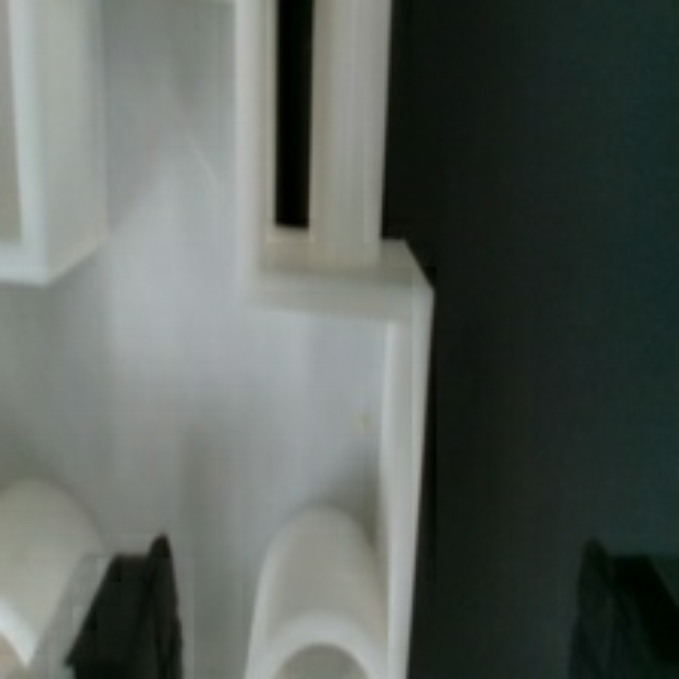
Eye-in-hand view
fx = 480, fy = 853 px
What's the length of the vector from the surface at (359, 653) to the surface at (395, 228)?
2.1 inches.
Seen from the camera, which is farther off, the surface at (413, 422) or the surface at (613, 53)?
The surface at (613, 53).
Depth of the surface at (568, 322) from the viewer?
4.6 inches.
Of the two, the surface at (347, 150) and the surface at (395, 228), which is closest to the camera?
The surface at (347, 150).
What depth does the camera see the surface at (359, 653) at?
3.7 inches.
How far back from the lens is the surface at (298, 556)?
4.2 inches.
